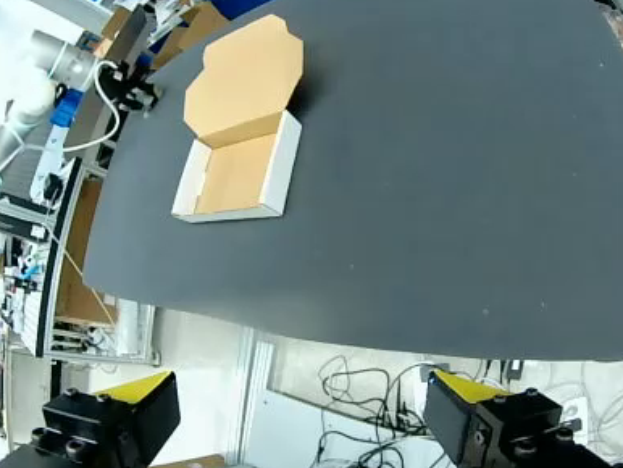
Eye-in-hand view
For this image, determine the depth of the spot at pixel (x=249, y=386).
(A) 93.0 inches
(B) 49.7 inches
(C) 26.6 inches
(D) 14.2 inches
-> (B)
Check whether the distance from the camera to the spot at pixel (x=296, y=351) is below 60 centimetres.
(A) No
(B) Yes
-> (A)
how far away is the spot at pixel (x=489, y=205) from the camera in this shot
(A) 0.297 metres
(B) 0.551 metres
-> (A)
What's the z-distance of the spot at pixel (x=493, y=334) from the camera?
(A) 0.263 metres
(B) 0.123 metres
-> (A)
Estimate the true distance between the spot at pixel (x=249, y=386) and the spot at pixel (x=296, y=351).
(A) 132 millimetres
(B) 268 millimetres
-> (B)
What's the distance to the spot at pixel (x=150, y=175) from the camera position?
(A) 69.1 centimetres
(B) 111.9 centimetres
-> (A)
